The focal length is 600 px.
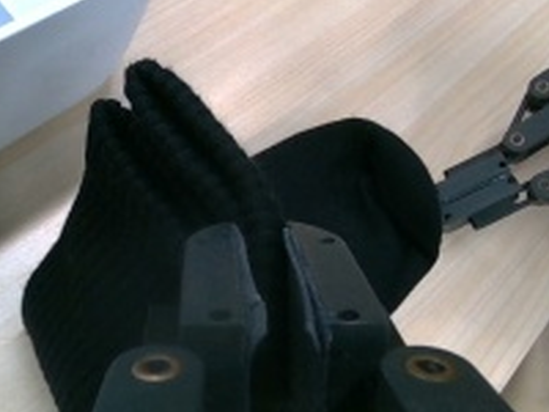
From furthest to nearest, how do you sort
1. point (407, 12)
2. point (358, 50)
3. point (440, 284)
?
point (407, 12)
point (358, 50)
point (440, 284)

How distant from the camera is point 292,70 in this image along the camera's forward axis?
0.865 feet

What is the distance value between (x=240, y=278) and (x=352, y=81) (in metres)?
0.205

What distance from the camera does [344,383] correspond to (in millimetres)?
78

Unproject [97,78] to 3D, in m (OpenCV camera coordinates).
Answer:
(-0.062, -0.044, 0.203)

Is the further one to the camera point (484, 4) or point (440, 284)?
point (484, 4)

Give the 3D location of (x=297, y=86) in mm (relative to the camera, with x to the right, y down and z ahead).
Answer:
(9, -51, 262)

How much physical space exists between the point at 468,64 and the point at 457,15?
0.029 meters

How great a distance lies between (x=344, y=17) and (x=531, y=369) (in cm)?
21.7

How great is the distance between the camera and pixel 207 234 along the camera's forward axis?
102 mm

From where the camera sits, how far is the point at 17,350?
176 mm

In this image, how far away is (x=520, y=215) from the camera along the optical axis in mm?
295

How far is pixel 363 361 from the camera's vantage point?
0.255 ft

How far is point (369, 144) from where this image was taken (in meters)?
0.236

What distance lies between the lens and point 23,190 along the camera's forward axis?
0.193m

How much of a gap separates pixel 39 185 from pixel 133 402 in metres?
0.152

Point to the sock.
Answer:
(171, 221)

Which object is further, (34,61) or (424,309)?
(424,309)
